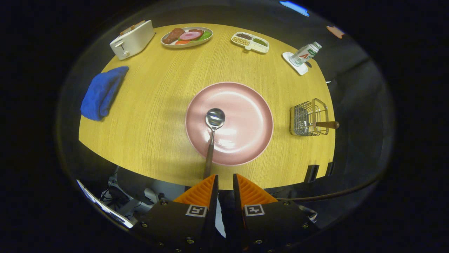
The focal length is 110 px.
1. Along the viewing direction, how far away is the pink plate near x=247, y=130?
10.9 in
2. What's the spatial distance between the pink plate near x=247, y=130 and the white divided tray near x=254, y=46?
15.4 in
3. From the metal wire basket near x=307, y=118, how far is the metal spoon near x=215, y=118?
11.2 in
